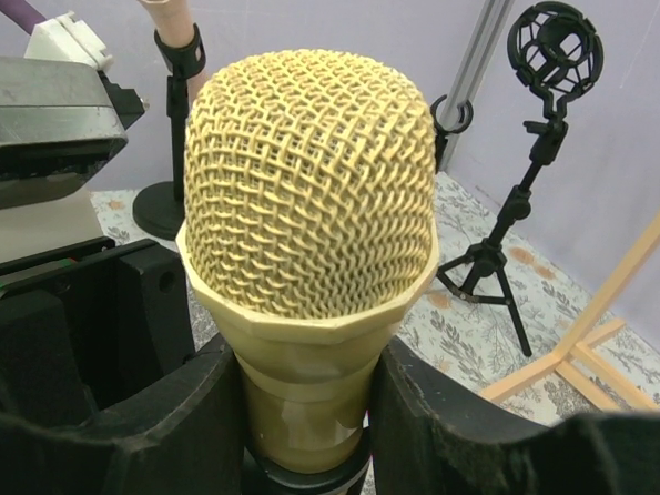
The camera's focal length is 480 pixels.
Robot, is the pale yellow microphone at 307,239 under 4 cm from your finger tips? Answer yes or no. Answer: no
